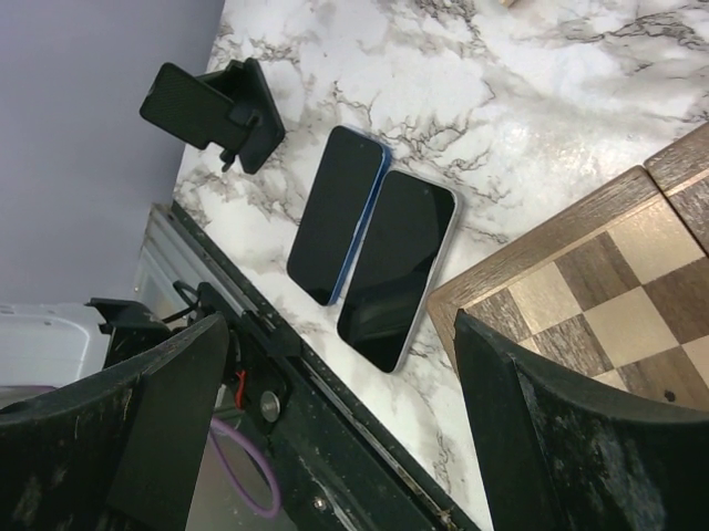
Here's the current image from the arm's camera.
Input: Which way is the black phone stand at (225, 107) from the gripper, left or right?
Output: That's left.
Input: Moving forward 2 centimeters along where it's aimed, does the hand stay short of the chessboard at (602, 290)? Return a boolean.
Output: true
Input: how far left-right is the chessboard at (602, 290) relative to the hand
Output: 12.9 centimeters to the right, more or less.
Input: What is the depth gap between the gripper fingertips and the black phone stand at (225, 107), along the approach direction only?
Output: Approx. 29.4 centimeters.
